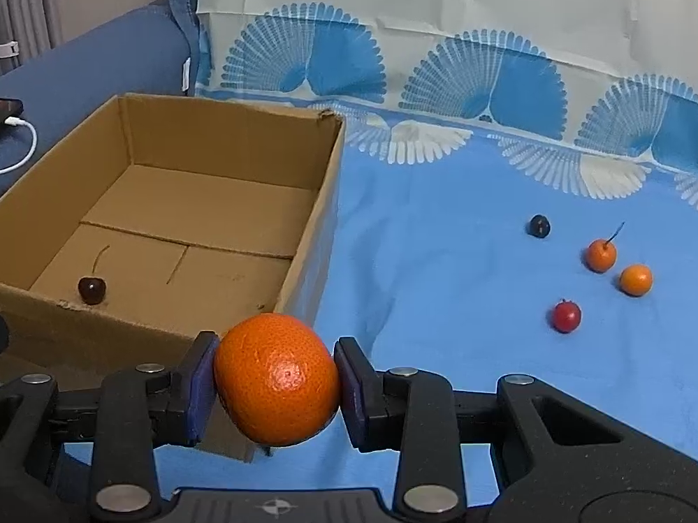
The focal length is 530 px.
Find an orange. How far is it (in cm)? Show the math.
Position in the image: (273, 369)
Opposite edges: (225, 408), (327, 351)
Size in the image = sqrt((327 - 225)^2 + (408 - 351)^2) = 117 px
Physical size: about 2.8 cm
Depth = focal length * physical size / size in the image = 530 * 2.8 / 117 = 12.7 cm
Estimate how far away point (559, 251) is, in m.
0.55
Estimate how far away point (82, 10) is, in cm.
110.2
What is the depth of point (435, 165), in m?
0.69
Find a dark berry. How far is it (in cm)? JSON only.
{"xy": [91, 287], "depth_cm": 45.4}
